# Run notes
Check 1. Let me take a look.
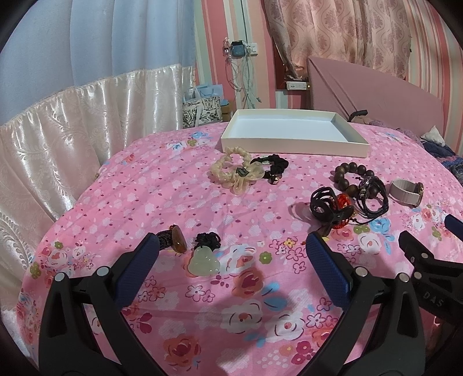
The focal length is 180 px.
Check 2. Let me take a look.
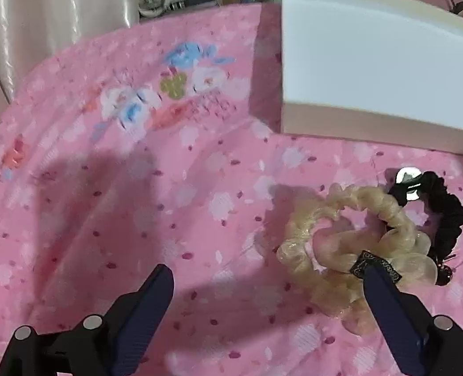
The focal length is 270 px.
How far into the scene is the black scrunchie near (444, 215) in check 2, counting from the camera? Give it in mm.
136

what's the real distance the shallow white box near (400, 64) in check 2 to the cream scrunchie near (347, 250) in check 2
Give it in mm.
208

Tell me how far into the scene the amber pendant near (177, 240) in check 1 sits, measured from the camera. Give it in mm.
191

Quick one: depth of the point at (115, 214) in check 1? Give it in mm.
241

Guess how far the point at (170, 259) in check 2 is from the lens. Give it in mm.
150

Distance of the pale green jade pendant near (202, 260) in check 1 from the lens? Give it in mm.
173

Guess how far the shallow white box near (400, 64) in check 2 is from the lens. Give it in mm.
215

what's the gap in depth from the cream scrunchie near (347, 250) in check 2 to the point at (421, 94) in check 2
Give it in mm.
64

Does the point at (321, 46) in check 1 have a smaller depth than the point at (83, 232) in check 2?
no

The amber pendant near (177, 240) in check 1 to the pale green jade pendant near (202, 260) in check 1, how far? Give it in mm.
39

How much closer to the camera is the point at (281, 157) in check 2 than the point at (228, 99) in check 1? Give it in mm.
972

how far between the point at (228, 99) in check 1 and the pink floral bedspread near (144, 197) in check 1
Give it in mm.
1077

